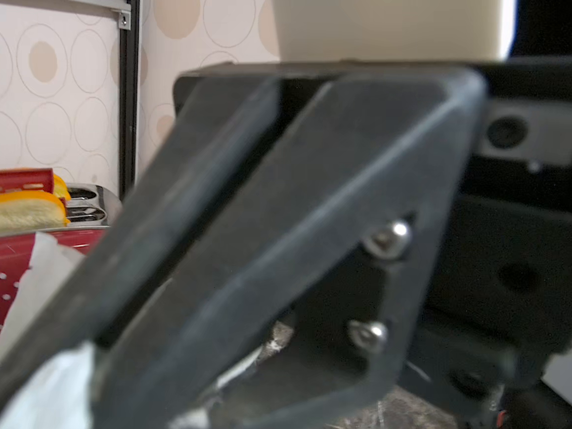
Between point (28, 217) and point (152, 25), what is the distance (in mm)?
529

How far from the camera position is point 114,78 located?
2.230 ft

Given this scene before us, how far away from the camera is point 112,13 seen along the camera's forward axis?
0.627 metres

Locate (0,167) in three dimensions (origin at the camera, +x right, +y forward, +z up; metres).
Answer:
(-0.460, 0.454, 0.074)

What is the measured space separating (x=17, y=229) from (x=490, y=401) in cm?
39.1

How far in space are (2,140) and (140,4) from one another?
1.273 feet

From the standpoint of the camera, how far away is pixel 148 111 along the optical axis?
29.12 inches

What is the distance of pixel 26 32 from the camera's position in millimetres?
454

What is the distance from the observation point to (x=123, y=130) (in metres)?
0.732

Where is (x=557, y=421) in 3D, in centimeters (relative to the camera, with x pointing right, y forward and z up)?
(28.4, 42.3, -21.2)

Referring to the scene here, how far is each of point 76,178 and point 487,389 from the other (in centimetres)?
73.5

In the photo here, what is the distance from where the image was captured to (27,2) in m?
0.446

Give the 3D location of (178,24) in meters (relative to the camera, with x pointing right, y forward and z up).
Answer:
(-0.221, 0.667, 0.361)

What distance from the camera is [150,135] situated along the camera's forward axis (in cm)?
75.7

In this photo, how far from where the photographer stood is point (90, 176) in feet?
2.202

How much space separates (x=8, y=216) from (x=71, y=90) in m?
0.375

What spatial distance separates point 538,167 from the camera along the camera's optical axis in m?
0.075

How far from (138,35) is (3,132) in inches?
13.85
